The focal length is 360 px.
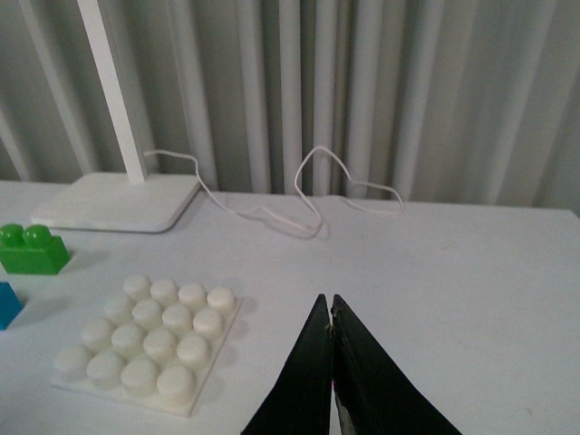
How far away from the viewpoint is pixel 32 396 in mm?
295

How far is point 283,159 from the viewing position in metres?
0.594

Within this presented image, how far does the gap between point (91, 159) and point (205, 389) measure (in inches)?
21.19

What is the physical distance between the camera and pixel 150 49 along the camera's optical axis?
1.842 feet

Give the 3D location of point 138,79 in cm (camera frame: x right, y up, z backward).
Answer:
(-24.0, 22.5, -56.6)

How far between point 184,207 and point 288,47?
0.898ft

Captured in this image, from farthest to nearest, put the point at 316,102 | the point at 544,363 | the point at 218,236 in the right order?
the point at 316,102 → the point at 218,236 → the point at 544,363

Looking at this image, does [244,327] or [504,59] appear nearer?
[244,327]

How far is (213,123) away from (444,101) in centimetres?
36.4

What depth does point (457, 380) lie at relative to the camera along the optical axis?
0.296 meters

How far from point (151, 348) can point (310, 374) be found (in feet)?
0.901

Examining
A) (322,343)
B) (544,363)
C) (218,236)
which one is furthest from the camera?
(218,236)

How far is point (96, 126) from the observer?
0.644 metres

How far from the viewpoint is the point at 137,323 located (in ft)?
1.102

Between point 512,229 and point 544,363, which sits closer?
point 544,363

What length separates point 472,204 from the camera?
0.603 m

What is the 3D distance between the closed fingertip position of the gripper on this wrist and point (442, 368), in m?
0.259

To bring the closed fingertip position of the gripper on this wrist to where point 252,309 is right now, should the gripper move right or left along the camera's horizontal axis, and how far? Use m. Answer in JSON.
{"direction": "left", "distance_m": 0.047}

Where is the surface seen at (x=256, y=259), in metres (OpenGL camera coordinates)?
(-0.041, -0.047, -0.445)

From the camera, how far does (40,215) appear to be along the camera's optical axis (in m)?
0.520

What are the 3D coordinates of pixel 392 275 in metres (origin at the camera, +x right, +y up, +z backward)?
(0.118, -0.061, -0.414)

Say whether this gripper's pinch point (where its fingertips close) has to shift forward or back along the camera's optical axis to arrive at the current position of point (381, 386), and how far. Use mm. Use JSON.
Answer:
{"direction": "back", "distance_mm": 34}

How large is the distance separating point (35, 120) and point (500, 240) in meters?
0.802

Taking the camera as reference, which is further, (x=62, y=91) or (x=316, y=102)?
(x=62, y=91)

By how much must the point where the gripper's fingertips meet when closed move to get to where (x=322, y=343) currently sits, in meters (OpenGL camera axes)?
(-0.001, -0.004, 0.023)

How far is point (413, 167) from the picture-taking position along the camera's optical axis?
21.99 inches

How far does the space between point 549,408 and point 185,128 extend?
1.950 feet
